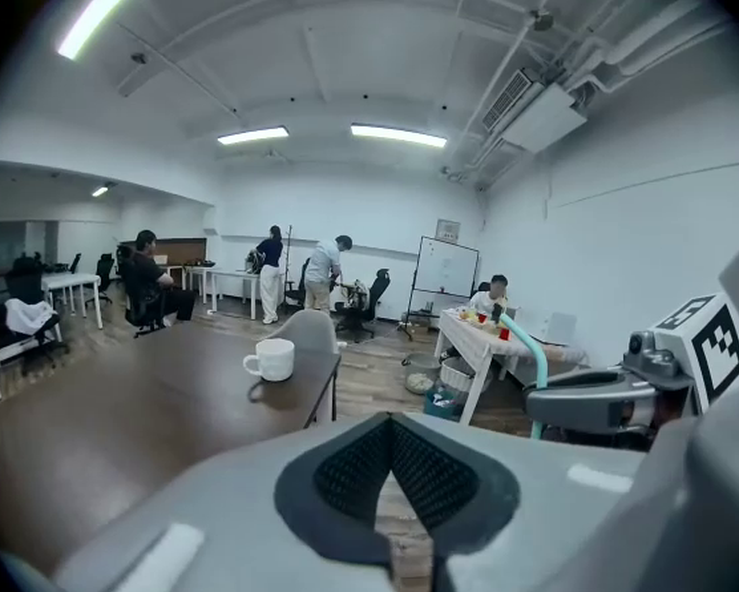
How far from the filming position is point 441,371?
4.915 ft

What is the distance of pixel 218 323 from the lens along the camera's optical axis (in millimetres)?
2642

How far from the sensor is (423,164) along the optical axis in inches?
127.51

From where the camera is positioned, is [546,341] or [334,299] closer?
[546,341]

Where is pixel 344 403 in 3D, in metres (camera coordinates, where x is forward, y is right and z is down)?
(1.458, -0.205, 0.848)

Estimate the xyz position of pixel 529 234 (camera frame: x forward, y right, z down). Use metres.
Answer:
(2.100, 2.030, -0.832)

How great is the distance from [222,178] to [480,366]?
5.635 metres

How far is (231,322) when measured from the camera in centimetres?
277.1

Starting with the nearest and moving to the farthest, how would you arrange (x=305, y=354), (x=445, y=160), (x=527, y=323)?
(x=305, y=354) < (x=527, y=323) < (x=445, y=160)

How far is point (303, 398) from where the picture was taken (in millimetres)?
442

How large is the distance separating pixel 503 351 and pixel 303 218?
384.3 cm

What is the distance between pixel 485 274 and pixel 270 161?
476.0 centimetres

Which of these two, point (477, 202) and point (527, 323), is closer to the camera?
point (527, 323)

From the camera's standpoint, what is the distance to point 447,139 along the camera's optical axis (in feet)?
6.738

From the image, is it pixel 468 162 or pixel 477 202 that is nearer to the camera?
pixel 468 162

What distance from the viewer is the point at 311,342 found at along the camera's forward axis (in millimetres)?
1096

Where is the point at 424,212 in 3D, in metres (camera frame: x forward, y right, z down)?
(3.550, 1.005, -1.580)

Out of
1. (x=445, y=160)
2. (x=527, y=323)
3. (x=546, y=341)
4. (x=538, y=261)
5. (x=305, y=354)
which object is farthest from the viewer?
(x=445, y=160)

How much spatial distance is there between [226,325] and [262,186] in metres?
2.849

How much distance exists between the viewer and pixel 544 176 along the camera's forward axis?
1776mm

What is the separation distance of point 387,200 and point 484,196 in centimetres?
191.7

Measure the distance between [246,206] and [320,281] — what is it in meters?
2.879

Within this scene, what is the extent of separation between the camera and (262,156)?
10.709 feet
